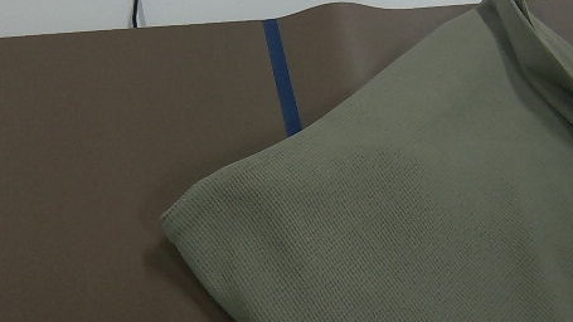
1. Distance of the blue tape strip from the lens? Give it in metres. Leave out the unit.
0.390
